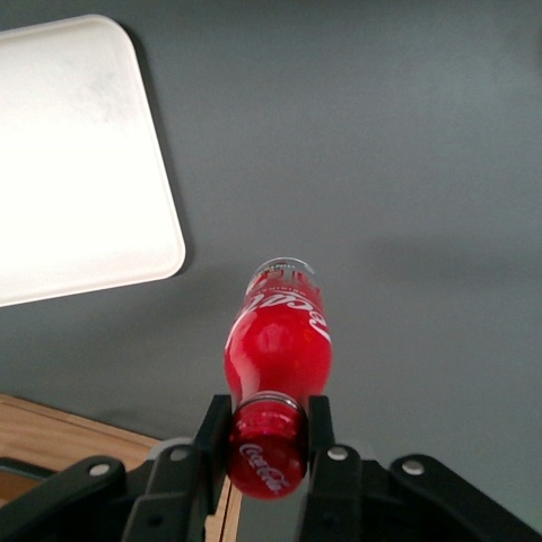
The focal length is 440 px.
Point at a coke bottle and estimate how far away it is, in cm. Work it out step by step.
Location: (279, 341)
Endpoints: (227, 378), (326, 378)
Size in pixels = 326 − 227 = 99 px
Actual size ≈ 4.2 cm
Distance from the camera = focal length × actual size ÷ size in pixels = 440 × 4.2 ÷ 99 = 18.7 cm
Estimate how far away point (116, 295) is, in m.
0.495
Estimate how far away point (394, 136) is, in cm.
45.0
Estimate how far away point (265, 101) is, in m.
0.436
